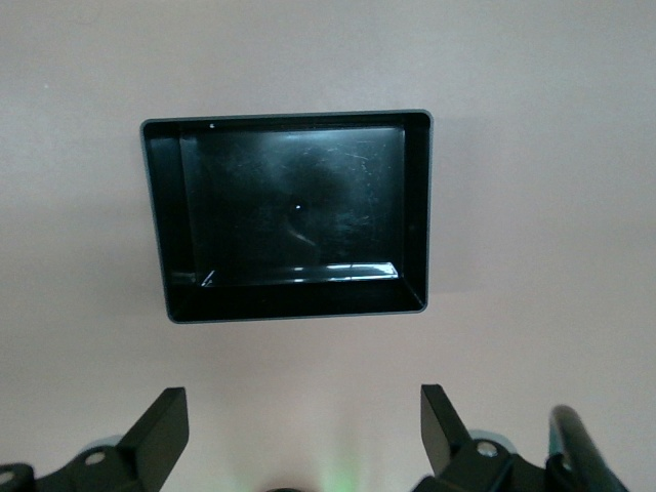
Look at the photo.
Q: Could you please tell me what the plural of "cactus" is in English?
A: The plural of "cactus" is "cacti" or "cactuses".
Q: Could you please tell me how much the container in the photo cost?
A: I'm sorry, but the photo doesn't show what it cost.
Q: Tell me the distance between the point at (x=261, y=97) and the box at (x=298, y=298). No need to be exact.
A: 271mm
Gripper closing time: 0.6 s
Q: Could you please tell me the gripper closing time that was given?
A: The gripper closing time given is 0.6 s.
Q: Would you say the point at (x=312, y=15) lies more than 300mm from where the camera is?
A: yes
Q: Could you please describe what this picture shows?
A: An empty black rectangular tray sits on a plain pale surface, with dark gripper parts visible along the bottom edge.
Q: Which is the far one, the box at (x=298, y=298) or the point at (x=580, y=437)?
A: the box at (x=298, y=298)
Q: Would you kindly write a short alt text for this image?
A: Empty black tray on a pale surface, viewed from above by a gripper camera.
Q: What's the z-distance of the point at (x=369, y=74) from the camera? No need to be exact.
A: 517mm
